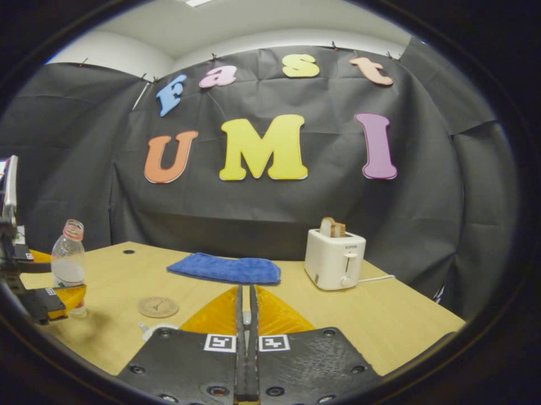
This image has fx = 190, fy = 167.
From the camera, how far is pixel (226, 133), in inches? 31.8 inches
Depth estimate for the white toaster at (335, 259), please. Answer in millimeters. 430 millimeters
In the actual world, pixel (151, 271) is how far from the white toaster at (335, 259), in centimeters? 58.8 centimeters
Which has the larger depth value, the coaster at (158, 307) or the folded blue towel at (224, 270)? the folded blue towel
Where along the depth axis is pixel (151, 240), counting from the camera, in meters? 0.862 meters
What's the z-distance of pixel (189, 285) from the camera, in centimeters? 44.5 centimeters
